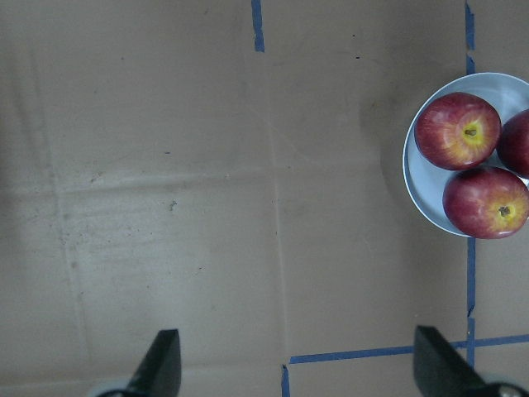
Suppose the paler apple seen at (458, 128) gets flicked horizontally so it crosses the whole picture before leaving. Does it go left or right? Answer in JSON. Answer: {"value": "left"}
Should a planner that only sees the left half of the picture be able to grasp the paler apple? Answer in JSON. Answer: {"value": "no"}
